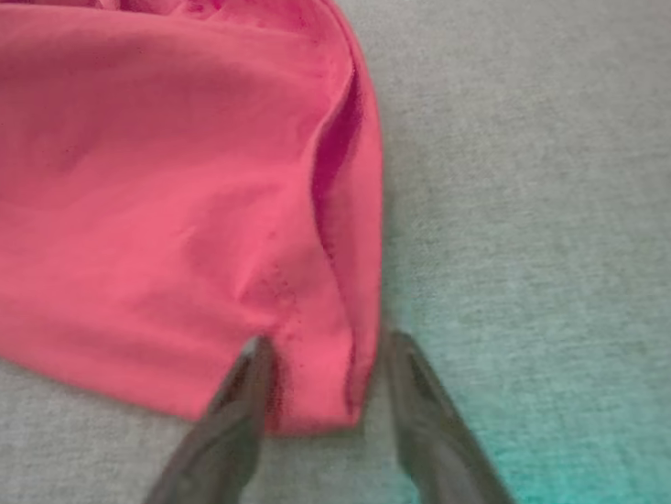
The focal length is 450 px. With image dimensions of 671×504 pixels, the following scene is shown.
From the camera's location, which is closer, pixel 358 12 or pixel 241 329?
pixel 241 329

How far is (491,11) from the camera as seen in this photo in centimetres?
18.2

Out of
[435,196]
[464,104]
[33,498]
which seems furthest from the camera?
[464,104]

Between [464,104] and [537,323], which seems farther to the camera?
[464,104]

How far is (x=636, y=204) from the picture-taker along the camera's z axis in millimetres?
113

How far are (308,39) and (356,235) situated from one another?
0.09m

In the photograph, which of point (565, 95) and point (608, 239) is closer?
point (608, 239)

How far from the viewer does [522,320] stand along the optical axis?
0.10 meters

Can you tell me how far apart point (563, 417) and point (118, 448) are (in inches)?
3.64

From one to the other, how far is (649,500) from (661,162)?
0.09 meters

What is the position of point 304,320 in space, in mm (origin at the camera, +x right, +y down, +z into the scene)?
(-7, 16, 107)

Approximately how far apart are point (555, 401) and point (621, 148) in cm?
7.5

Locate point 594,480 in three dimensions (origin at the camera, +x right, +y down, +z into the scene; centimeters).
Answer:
(4.7, 4.2, 7.8)

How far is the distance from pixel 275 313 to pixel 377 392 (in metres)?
0.03

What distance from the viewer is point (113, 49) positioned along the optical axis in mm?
142

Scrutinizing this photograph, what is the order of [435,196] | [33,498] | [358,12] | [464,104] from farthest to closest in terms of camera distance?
[358,12] → [464,104] → [435,196] → [33,498]

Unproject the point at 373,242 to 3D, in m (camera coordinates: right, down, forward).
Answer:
(0.009, -0.002, 0.114)

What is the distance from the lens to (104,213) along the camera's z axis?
0.14m

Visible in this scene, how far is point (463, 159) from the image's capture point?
129mm

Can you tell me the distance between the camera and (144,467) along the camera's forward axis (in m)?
0.09

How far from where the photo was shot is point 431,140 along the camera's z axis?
0.14 meters

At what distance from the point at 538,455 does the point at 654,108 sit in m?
0.11

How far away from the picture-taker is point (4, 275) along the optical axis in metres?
0.12
